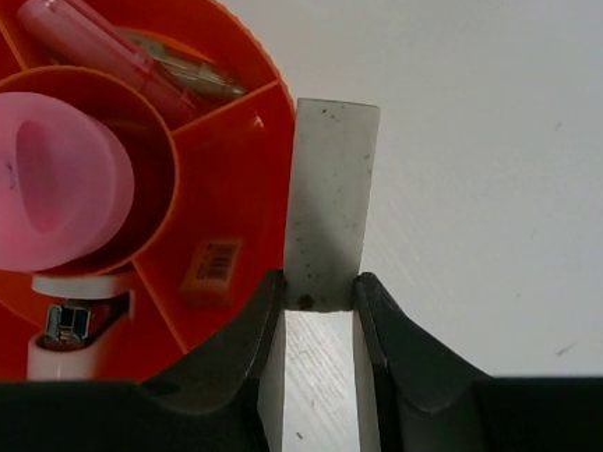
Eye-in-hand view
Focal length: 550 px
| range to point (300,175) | 139 mm |
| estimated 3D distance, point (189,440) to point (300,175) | 97 mm |
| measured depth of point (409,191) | 300 mm |
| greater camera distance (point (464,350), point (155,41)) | point (464,350) |
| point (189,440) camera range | 47 mm |
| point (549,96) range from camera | 313 mm |
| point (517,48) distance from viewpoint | 308 mm |
